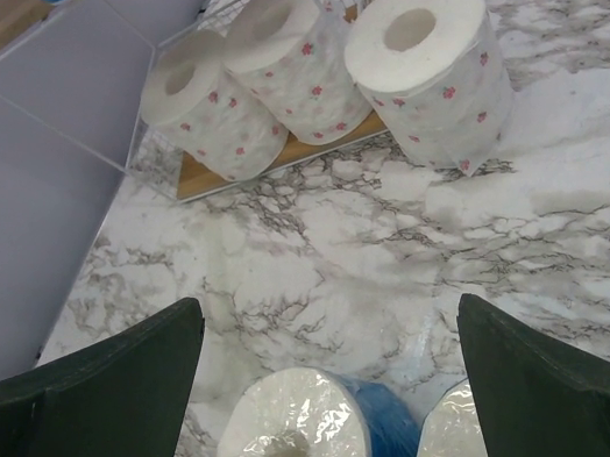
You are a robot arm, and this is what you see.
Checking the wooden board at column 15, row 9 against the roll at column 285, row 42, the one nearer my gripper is the roll.
